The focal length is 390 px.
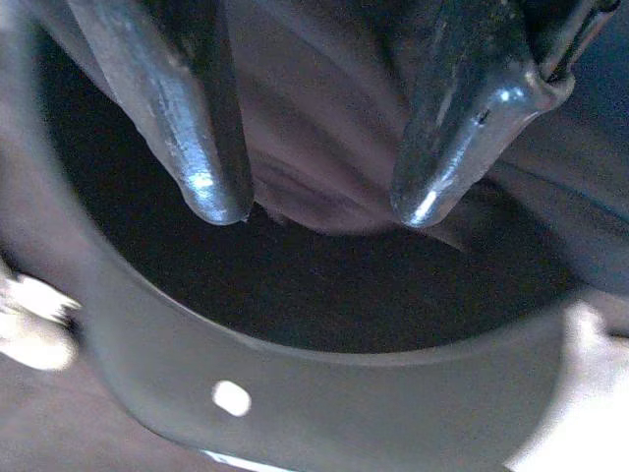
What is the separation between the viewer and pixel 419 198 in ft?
0.286

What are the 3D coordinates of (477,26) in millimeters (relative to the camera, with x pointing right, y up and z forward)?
(27, 35, 63)

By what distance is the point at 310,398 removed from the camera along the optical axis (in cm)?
30.2

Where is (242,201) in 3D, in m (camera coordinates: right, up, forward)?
(-0.016, 0.010, 0.092)

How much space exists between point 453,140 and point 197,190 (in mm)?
50

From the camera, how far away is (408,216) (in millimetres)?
97

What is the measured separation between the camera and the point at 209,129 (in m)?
0.066

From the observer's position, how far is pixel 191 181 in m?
0.077

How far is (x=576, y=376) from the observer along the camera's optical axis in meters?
0.296

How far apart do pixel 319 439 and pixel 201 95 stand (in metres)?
0.298

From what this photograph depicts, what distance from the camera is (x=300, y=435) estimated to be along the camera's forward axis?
11.94 inches

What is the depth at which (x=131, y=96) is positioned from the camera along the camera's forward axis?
0.202 ft

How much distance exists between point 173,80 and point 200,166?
0.057 feet

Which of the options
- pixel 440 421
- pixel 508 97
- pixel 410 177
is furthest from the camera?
pixel 440 421

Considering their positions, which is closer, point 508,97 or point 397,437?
point 508,97

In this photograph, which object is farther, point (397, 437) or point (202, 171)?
point (397, 437)

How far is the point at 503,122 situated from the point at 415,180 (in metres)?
0.026
